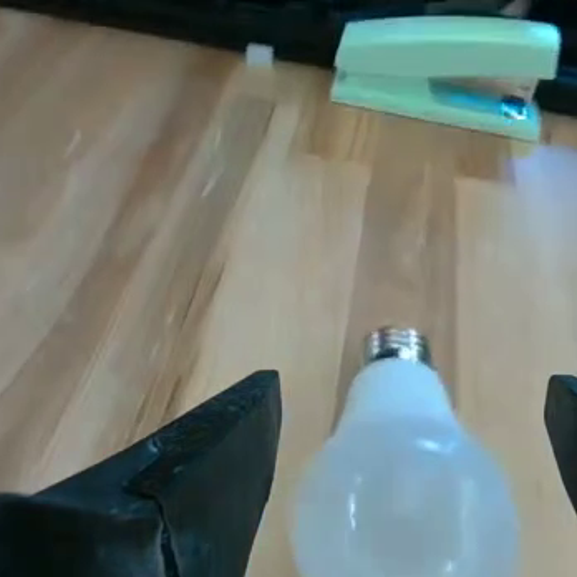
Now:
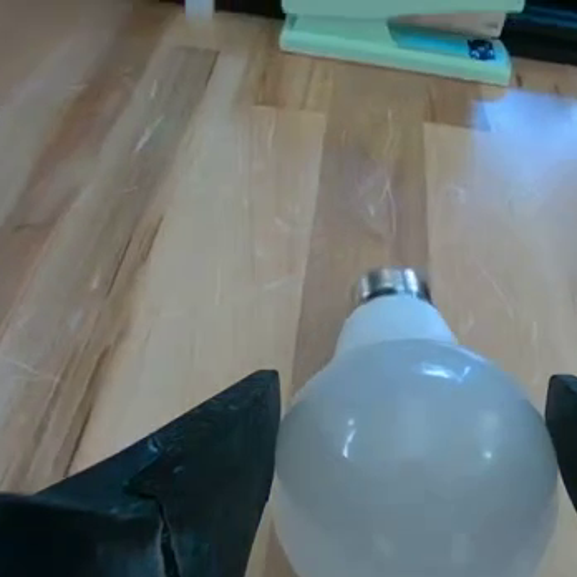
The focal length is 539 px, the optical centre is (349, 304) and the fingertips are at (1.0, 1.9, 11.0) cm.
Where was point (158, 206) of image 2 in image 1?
[223, 247]
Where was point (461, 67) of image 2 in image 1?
[494, 123]
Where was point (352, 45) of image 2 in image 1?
[395, 100]
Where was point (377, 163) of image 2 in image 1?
[413, 214]
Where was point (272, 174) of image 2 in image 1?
[320, 221]
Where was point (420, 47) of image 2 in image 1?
[457, 103]
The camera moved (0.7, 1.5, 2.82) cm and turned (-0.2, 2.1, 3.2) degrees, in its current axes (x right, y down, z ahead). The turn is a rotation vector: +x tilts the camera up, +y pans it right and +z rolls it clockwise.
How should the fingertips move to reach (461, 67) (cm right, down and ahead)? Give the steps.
Same point in image 1: (494, 123)
Lens distortion: small
With the camera's turn undone = (494, 123) rotated by (0.2, -2.1, -3.2) degrees = (463, 115)
Shift in y = 115 − 67 = 48 px
Pixels from centre = 115 − 304 = -189 px
Depth = (focal length × move down − pixels from centre × move ahead) ÷ shift = (539 × 1.5 − (-189) × 2.82) ÷ 48 = (808.5 − (-532.98)) ÷ 48 = 1341.48 ÷ 48 = 27.9 cm
Right of the camera ≈ 5.9 cm
Down from the camera ≈ -12.4 cm
Offset = (right, down, depth) − fingertips = (5.9, -12.4, 27.9) − (1.0, 1.9, 11.0) = (4.9, -14.3, 16.9) cm
Between the fingers? no
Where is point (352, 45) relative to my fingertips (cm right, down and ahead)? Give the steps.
Same point in image 1: (395, 100)
Lens distortion: small
With the camera's turn undone = (395, 100) rotated by (0.2, -2.1, -3.2) degrees = (364, 97)
Shift in y = 97 − 45 = 52 px
Pixels from centre = 97 − 304 = -207 px
Depth = (focal length × move down − pixels from centre × move ahead) ÷ shift = (539 × 1.5 − (-207) × 2.82) ÷ 52 = (808.5 − (-583.74)) ÷ 52 = 1392.24 ÷ 52 = 26.8 cm
Right of the camera = (x − centre x) × depth ÷ focal length = (352 − 349) × 26.8 ÷ 539 = 0.1 cm
Down from the camera = (y − centre y) × depth ÷ focal length = (45 − 304) × 26.8 ÷ 539 = -12.9 cm
Offset = (right, down, depth) − fingertips = (0.1, -12.9, 26.8) − (1.0, 1.9, 11.0) = (-0.9, -14.8, 15.8) cm
Between the fingers? no
